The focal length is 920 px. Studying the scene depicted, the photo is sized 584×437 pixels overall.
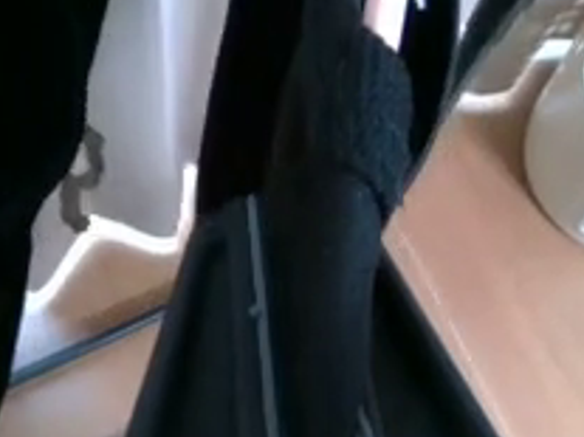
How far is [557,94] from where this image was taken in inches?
50.54

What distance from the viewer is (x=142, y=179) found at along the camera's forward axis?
3.530 feet

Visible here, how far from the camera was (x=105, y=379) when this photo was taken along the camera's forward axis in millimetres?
1224

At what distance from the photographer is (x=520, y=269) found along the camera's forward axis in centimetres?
136.0

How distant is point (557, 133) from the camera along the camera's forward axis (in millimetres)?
1284

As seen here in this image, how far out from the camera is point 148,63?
80.2 cm

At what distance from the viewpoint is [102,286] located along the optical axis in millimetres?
1265

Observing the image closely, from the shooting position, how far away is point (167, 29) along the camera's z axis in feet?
2.505
